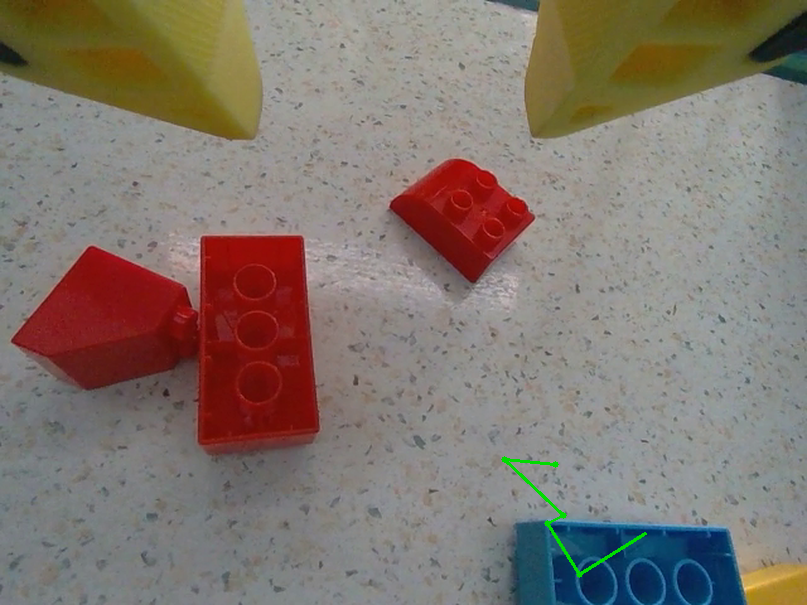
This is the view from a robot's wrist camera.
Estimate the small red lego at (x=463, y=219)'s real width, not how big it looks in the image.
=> about 4.4 cm
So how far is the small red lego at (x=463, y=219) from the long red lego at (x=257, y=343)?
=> about 8.8 cm
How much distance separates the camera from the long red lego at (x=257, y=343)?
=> about 14.4 cm
